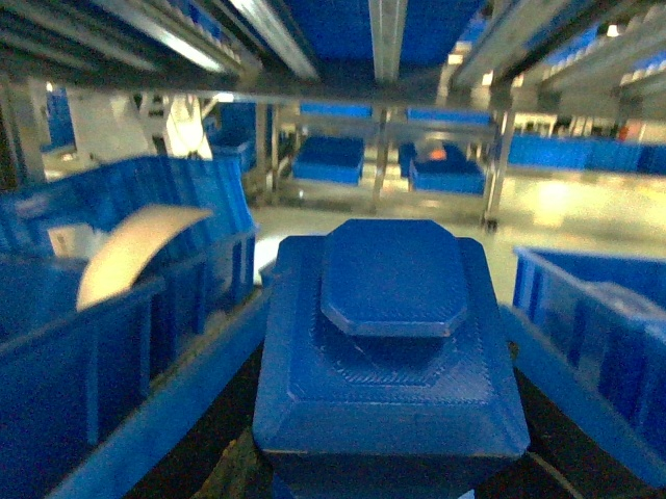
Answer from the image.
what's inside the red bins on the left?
the bins on the left are blue, not red, and a curved beige piece sticks up from one of them.
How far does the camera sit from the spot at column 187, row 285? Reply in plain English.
From the lens, the spot at column 187, row 285 is about 668 mm away.
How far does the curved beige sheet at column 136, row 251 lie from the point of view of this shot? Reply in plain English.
The distance between the lens and the curved beige sheet at column 136, row 251 is 523 mm.
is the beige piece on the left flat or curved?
it's curved, bending over as it sticks up.
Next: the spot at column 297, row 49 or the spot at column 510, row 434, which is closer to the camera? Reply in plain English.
Measured from the camera, the closer of the spot at column 297, row 49 and the spot at column 510, row 434 is the spot at column 510, row 434.
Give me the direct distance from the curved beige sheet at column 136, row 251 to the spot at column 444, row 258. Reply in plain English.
The estimated distance from the spot at column 444, row 258 to the curved beige sheet at column 136, row 251 is 529 mm.
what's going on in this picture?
a blue block-shaped object is up close in front of the camera, with blue bins and metal shelving blurred behind it.
